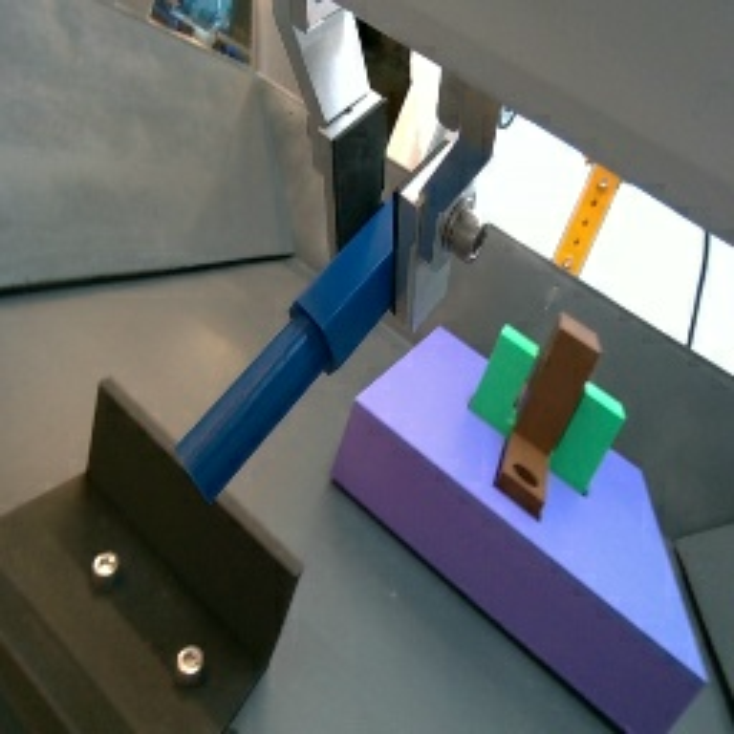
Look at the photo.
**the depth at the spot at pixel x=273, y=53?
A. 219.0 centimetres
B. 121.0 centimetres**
B

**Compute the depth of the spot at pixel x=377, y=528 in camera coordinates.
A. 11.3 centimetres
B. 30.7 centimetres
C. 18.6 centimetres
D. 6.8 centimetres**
B

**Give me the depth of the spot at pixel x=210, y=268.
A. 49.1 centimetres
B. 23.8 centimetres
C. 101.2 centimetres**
A

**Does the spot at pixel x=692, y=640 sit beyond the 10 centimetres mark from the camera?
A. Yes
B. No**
A

